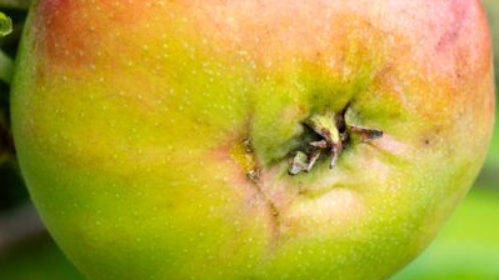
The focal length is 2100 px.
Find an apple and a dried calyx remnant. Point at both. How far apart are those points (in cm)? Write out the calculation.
Apple: pixel (252, 95), depth ≈ 31.3 cm
Dried calyx remnant: pixel (329, 140), depth ≈ 32.0 cm
Gap in the image plane ≈ 1.3 cm
Depth gap = 32.0 - 31.3 = 0.7 cm
Distance = √(gap in the image plane² + depth gap²) = √(1.3² + 0.7²) = 1.5 cm
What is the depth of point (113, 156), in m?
0.309
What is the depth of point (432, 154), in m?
0.327
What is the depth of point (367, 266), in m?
0.324
